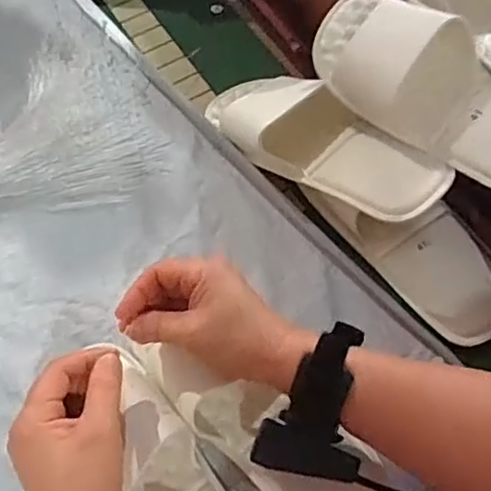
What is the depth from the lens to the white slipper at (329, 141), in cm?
54.5
